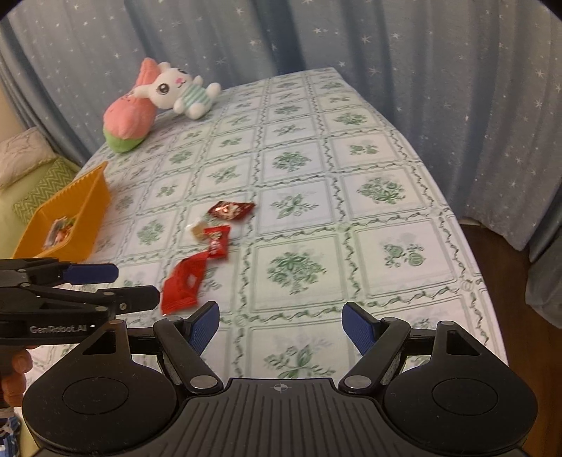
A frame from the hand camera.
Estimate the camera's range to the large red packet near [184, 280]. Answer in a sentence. The large red packet near [184, 280] sits 24.0 centimeters from the camera.
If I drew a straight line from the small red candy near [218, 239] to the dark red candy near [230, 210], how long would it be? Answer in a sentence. The 3D distance between the small red candy near [218, 239] and the dark red candy near [230, 210] comes to 4.6 centimeters.
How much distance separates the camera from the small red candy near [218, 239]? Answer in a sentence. The small red candy near [218, 239] is at a depth of 26.7 centimeters.
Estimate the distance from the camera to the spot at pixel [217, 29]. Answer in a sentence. The z-distance from the camera to the spot at pixel [217, 29] is 59.7 centimeters.
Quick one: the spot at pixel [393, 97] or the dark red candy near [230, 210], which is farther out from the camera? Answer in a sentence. Depth comparison of the dark red candy near [230, 210] and the spot at pixel [393, 97]: the farther is the spot at pixel [393, 97].
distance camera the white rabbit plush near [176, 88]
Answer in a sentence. From the viewpoint of this photo, the white rabbit plush near [176, 88] is 48.9 centimeters away.
